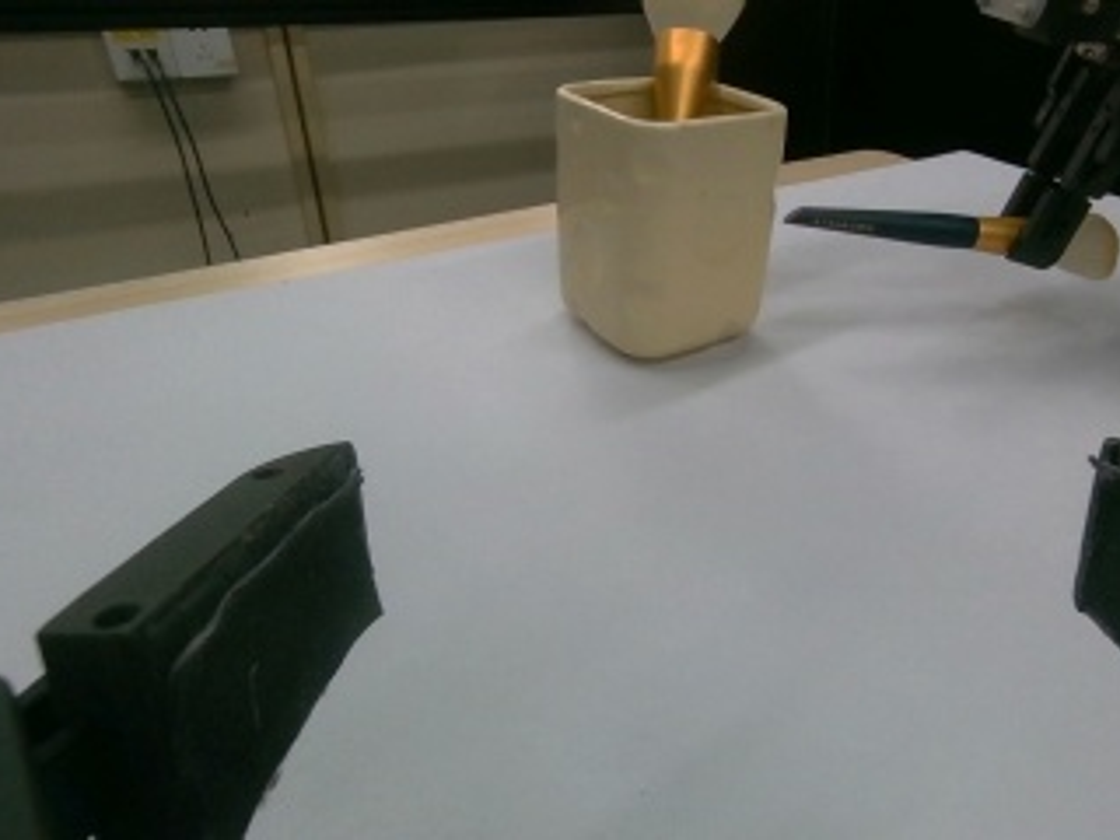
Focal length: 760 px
[request] How far should the jaws open to grab the cream square cup?
[reply] Roughly 3.8in
[request] Let me know the depth of the makeup brush at pixel (985, 236).
[reply] Roughly 14.9in
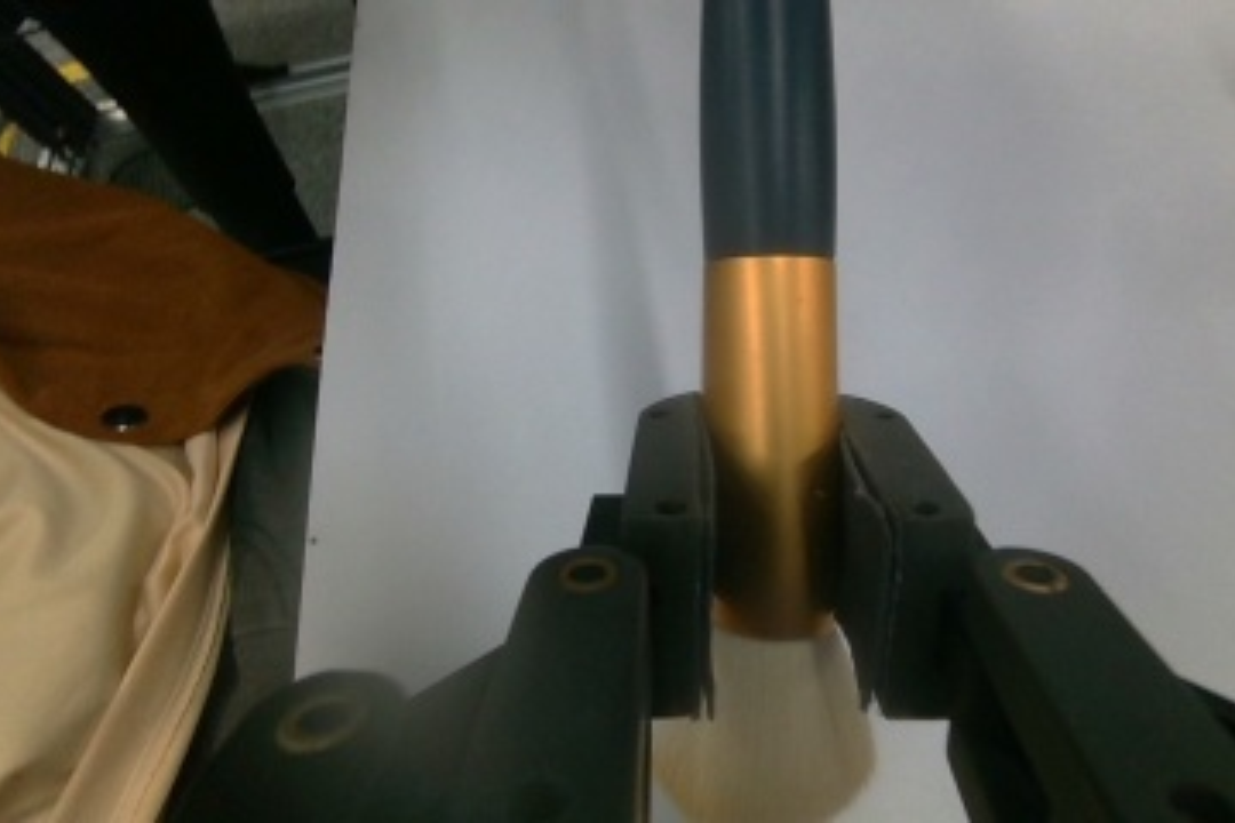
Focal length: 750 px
[request] How far should the jaws open to grab the gold ferrule?
[reply] Roughly 0.5in
[request] Let me know the depth of the large makeup brush at pixel (766, 762).
[reply] Roughly 3.0in
